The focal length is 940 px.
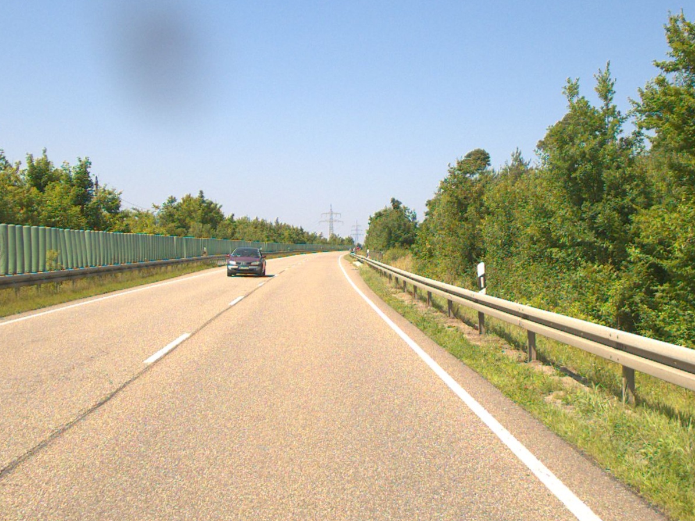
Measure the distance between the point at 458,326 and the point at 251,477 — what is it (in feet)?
38.7

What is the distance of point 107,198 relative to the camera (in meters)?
60.2

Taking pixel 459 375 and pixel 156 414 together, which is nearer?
pixel 156 414

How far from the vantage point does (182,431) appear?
780 cm

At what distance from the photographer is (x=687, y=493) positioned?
19.4ft

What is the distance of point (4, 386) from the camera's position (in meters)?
9.94

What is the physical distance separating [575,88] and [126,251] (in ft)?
75.2

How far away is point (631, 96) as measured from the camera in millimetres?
16400

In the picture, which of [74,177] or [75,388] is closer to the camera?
[75,388]

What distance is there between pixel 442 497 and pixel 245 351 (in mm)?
7902

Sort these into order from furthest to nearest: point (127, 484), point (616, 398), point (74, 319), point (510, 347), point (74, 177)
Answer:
point (74, 177), point (74, 319), point (510, 347), point (616, 398), point (127, 484)

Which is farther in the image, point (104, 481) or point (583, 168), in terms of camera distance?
point (583, 168)

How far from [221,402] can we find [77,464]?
275cm

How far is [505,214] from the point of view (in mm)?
31134

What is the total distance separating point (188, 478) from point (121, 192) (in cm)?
5673

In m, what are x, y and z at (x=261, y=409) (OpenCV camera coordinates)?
(-0.81, 1.34, 8.85)

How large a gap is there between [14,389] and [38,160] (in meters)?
52.4

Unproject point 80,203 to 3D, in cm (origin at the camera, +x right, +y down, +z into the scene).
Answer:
(-1459, -295, 5103)

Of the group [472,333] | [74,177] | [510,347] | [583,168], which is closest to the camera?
[510,347]

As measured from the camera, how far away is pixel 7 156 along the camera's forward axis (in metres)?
34.4

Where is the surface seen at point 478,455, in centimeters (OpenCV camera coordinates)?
(96, 137, 697)

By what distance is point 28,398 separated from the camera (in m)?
9.27

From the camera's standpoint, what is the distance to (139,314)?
789 inches
